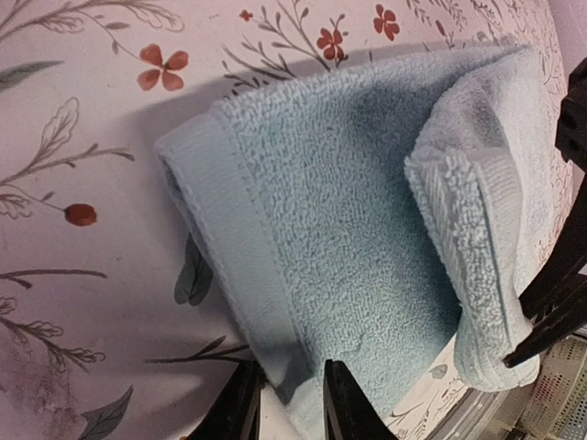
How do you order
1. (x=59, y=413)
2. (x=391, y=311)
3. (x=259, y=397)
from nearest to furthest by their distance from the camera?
(x=59, y=413) < (x=259, y=397) < (x=391, y=311)

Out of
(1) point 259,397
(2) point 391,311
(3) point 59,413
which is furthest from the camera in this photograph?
(2) point 391,311

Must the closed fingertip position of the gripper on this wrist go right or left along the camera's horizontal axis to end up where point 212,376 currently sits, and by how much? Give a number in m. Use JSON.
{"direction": "left", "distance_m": 0.025}

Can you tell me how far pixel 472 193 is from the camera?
65mm

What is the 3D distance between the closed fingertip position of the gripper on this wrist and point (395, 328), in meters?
0.051

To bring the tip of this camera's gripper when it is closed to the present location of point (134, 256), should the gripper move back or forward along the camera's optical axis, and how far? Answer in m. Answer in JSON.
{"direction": "back", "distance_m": 0.021}

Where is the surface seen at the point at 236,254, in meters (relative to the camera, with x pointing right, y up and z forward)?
(-0.014, -0.010, 0.079)

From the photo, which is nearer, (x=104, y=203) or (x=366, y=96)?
(x=104, y=203)

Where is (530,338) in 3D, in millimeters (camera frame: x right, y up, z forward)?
(77, -40, 75)

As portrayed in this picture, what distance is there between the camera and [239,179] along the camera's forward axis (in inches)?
3.03

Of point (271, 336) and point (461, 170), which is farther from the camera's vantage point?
point (271, 336)

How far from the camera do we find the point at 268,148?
0.263ft

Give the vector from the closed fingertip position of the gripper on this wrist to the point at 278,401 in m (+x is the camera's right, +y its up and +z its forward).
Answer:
(-0.005, -0.018, 0.009)

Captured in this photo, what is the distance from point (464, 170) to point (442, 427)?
0.845 feet

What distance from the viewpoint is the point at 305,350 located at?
9.8 centimetres

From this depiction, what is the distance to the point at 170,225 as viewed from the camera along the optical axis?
0.076 metres

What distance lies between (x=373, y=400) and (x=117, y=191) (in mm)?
134

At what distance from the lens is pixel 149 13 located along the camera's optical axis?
64 millimetres

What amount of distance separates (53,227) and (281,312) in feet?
0.220

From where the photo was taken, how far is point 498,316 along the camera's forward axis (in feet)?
0.241

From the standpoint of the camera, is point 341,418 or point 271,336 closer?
point 341,418

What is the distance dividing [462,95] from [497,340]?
89mm

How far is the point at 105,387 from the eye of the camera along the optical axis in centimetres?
6.9

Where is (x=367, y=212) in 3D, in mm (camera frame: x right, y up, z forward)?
(26, 1, 102)

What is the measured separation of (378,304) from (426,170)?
2.41 inches

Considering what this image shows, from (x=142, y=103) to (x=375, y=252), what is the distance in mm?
87

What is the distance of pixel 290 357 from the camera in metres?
0.095
